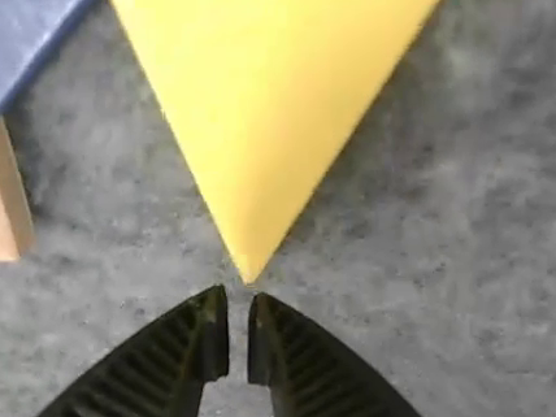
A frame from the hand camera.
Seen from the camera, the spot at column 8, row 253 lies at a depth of 0.131 m.
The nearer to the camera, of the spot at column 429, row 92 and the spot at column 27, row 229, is the spot at column 429, row 92.
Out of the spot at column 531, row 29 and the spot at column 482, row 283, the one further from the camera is the spot at column 482, row 283.
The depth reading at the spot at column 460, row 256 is 0.133 m.
